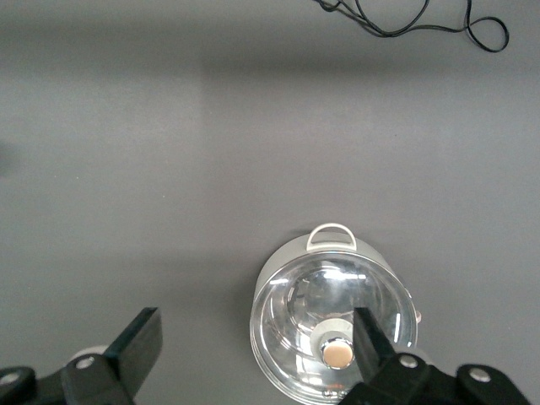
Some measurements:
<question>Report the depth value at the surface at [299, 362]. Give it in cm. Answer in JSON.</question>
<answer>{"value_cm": 52.3}</answer>
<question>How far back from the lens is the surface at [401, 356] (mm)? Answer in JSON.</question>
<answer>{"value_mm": 111}</answer>
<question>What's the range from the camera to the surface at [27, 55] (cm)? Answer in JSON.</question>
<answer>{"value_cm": 57.4}</answer>
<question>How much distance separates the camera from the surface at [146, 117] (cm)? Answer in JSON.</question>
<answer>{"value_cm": 57.6}</answer>
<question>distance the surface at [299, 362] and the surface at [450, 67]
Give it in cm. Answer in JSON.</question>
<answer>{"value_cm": 54.7}</answer>
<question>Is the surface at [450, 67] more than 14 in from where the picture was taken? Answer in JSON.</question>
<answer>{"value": true}</answer>
